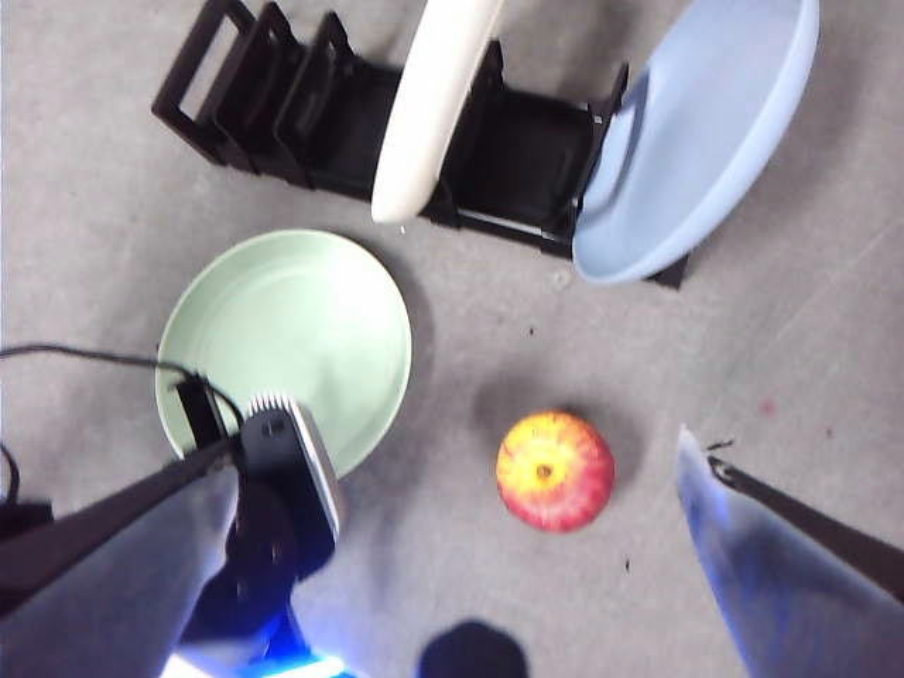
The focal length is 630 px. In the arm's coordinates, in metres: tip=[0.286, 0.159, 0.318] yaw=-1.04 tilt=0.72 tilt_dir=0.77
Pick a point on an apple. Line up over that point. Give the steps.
Apple: pixel (557, 471)
Spot straight below the gripper: (551, 522)
Gap right in the picture ≈ 0.008 m
Gap up in the picture ≈ 0.025 m
Picture right, in the arm's axes = (cos(yaw), sin(yaw)) = (cos(-1.04), sin(-1.04)) = (0.506, -0.862)
Picture up, in the arm's axes = (-sin(yaw), cos(yaw)) = (0.862, 0.506)
Move = gap right × picture right + gap up × picture up = 0.008 × (0.506, -0.862) + 0.025 × (0.862, 0.506) = (0.026, 0.006) m
Goal = tip + move = (0.286, 0.159) + (0.026, 0.006) = (0.312, 0.165) m
Distance to move = √(0.026² + 0.006²) = 0.027 m
Lined up before moving (within 0.02 m)? 0.027 ≥ 0.02, so no
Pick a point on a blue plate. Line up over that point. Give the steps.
Blue plate: pixel (708, 134)
Spot straight below the gripper: (551, 522)
Gap right in the picture ≈ 0.099 m
Gap up in the picture ≈ 0.198 m
Picture right, in the arm's axes = (cos(yaw), sin(yaw)) = (cos(-1.04), sin(-1.04)) = (0.506, -0.862)
Picture up, in the arm's axes = (-sin(yaw), cos(yaw)) = (0.862, 0.506)
Move = gap right × picture right + gap up × picture up = 0.099 × (0.506, -0.862) + 0.198 × (0.862, 0.506) = (0.221, 0.015) m
Goal = tip + move = (0.286, 0.159) + (0.221, 0.015) = (0.507, 0.174) m
Distance to move = √(0.221² + 0.015²) = 0.222 m
Lined up before moving (within 0.02 m)? 0.222 ≥ 0.02, so no
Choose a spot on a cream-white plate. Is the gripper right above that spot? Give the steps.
Cream-white plate: pixel (431, 98)
Spot straight below the gripper: (551, 522)
Gap right in the picture ≈ -0.041 m
Gap up in the picture ≈ 0.195 m
Picture right, in the arm's axes = (cos(yaw), sin(yaw)) = (cos(-1.04), sin(-1.04)) = (0.506, -0.862)
Picture up, in the arm's axes = (-sin(yaw), cos(yaw)) = (0.862, 0.506)
Move = gap right × picture right + gap up × picture up = -0.041 × (0.506, -0.862) + 0.195 × (0.862, 0.506) = (0.147, 0.134) m
Goal = tip + move = (0.286, 0.159) + (0.147, 0.134) = (0.433, 0.293) m
Distance to move = √(0.147² + 0.134²) = 0.199 m
Lined up (within 0.02 m)? 0.199 ≥ 0.02, so no
